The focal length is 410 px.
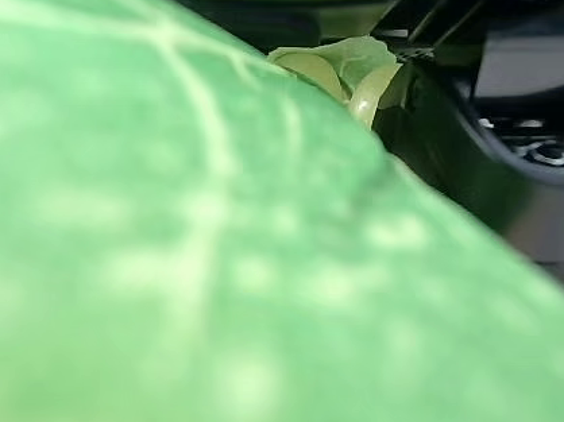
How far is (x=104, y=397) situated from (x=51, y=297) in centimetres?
1.9

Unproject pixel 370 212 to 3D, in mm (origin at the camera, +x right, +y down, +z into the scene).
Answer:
(16, 0, 76)

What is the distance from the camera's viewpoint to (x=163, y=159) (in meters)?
0.087

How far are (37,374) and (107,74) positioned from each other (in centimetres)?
6.3

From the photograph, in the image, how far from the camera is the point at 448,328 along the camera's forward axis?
1.98 inches

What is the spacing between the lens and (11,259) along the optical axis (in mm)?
70

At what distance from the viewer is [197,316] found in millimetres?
66

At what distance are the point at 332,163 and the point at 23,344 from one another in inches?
2.32

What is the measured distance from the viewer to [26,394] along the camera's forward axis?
6.5 cm

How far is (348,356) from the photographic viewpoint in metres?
0.070

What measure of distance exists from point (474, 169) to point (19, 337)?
0.077 metres

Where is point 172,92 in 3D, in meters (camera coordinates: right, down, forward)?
(-0.018, -0.020, 0.066)

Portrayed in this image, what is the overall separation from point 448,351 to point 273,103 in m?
0.051

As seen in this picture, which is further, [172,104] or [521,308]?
[172,104]

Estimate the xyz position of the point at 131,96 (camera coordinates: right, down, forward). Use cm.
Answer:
(-3.4, -2.6, 9.0)

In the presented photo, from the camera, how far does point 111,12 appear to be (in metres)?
0.063

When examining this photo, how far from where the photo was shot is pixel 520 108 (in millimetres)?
69

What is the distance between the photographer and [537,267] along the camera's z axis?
0.073m

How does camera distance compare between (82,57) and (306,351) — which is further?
(82,57)
